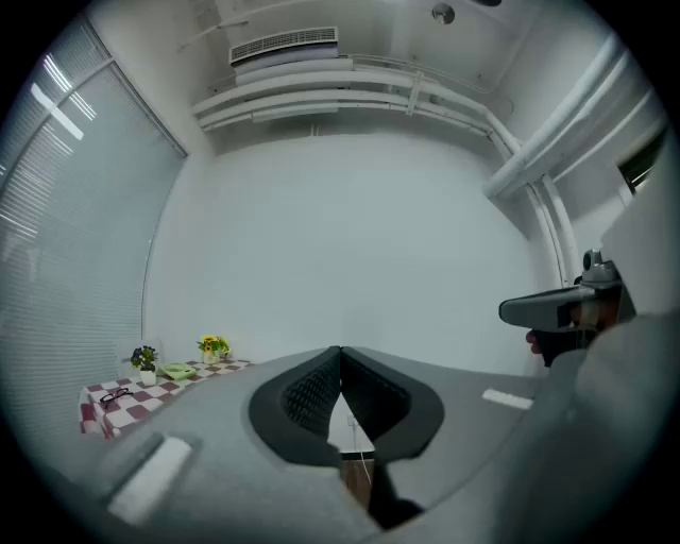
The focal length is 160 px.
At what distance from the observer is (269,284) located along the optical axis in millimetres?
955

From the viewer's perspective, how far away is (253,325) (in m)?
0.895

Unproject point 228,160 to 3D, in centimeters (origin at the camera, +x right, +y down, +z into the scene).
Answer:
(-112.0, -111.1, 123.3)

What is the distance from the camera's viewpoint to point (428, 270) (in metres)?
0.969

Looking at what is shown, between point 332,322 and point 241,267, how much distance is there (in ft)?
2.299

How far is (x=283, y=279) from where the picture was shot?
962 millimetres

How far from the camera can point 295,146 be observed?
1245mm

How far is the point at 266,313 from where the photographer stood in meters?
0.913

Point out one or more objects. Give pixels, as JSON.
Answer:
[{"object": "table", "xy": [136, 402]}]

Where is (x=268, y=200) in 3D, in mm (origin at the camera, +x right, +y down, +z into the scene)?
(-546, -538, 1100)

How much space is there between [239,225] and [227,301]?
553mm

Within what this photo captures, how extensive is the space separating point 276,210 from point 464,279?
1426 mm

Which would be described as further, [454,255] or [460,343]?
[454,255]

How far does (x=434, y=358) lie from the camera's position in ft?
2.759

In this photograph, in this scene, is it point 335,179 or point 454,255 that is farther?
point 335,179

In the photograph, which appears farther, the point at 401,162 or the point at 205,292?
the point at 401,162

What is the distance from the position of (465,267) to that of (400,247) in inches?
20.68

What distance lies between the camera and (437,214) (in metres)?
1.074
